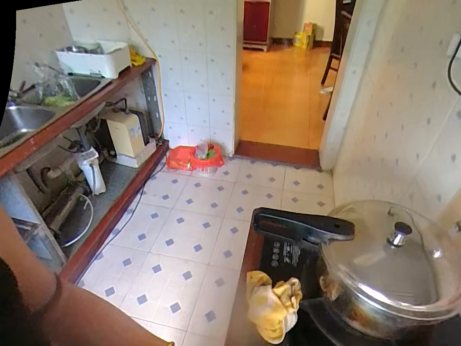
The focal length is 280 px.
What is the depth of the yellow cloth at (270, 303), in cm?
59.7
